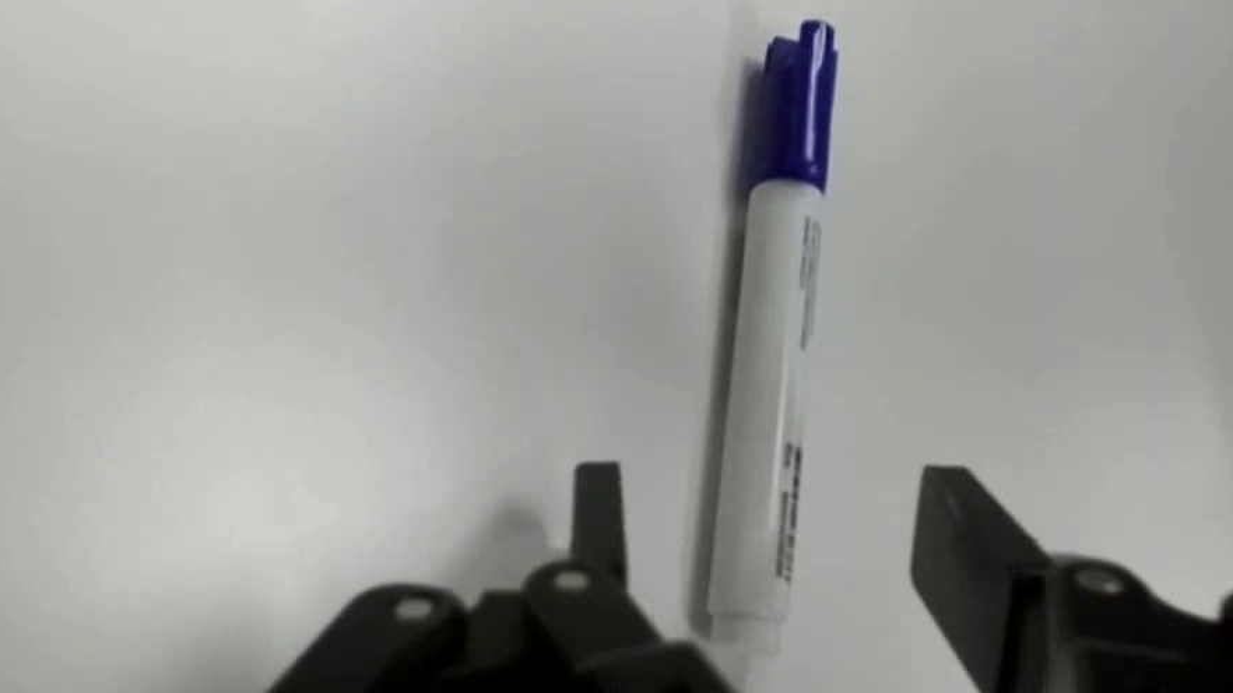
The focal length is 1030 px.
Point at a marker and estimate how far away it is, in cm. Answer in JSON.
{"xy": [776, 306], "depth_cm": 21.2}
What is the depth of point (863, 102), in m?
0.25
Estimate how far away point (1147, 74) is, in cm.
31.1
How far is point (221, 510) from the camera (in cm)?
15.5
